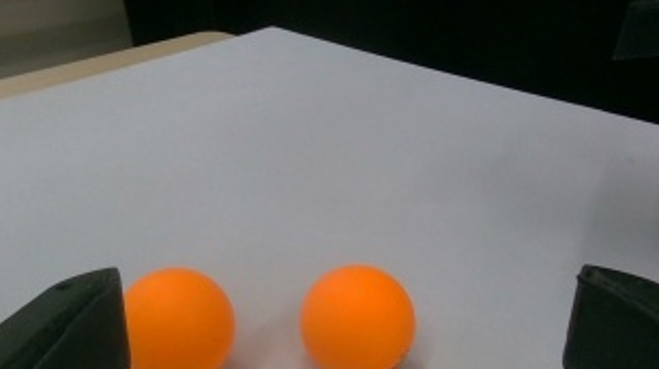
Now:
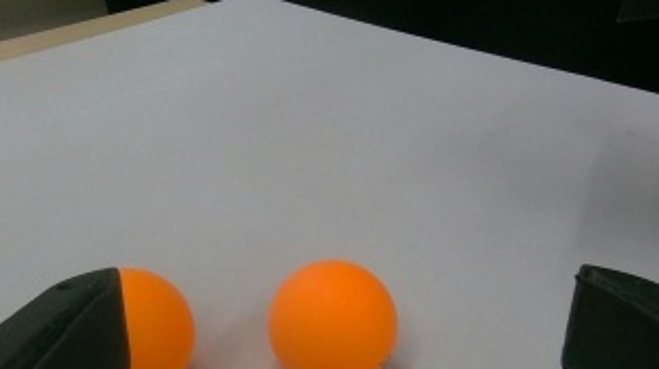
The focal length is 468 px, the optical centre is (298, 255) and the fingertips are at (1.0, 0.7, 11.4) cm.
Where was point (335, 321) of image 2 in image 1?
[360, 315]
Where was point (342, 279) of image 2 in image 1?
[365, 282]
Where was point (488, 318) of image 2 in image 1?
[497, 322]
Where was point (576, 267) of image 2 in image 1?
[578, 268]
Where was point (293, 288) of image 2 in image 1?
[321, 289]
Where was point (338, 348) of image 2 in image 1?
[363, 339]
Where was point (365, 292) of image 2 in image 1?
[387, 294]
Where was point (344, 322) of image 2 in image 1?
[369, 317]
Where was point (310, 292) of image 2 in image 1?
[338, 291]
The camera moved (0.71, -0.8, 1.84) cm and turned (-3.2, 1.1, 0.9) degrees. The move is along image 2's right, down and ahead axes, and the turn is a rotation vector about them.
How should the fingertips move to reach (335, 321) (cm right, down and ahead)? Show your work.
Same point in image 1: (360, 315)
Lens distortion: small
Without the rotation = (360, 315) rotated by (3.2, -1.1, -0.9) degrees = (351, 288)
Shift in y = 288 - 321 = -33 px
Pixels from centre = 288 - 255 = 33 px
Depth = (focal length * move down - pixels from centre * move ahead) / shift = (468 * (-0.8) - 33 * 1.84) / (-33) = (-374.4 - 60.72) / (-33) = -435.12 / (-33) = 13.2 cm
Right of the camera = (x - centre x) * depth / focal length = (335 - 298) * 13.2 / 468 = 1.0 cm
Down from the camera = (y - centre y) * depth / focal length = (321 - 255) * 13.2 / 468 = 1.9 cm
Offset = (right, down, depth) - fingertips = (1.0, 1.9, 13.2) - (1.0, 0.7, 11.4) = (0.0, 1.2, 1.8) cm
Between the fingers? maybe
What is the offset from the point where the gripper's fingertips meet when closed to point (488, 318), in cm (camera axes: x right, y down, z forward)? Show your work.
Same point in image 1: (497, 322)
Lens distortion: small
Without the rotation = (497, 322) rotated by (3.2, -1.1, -0.9) degrees = (486, 292)
Shift in y = 292 - 318 = -26 px
Pixels from centre = 292 - 255 = 37 px
Depth = (focal length * move down - pixels from centre * move ahead) / shift = (468 * (-0.8) - 37 * 1.84) / (-26) = (-374.4 - 68.08) / (-26) = -442.48 / (-26) = 17.0 cm
Right of the camera = (x - centre x) * depth / focal length = (488 - 298) * 17.0 / 468 = 6.9 cm
Down from the camera = (y - centre y) * depth / focal length = (318 - 255) * 17.0 / 468 = 2.3 cm
Offset = (right, down, depth) - fingertips = (6.9, 2.3, 17.0) - (1.0, 0.7, 11.4) = (5.9, 1.6, 5.6) cm
Between the fingers? no
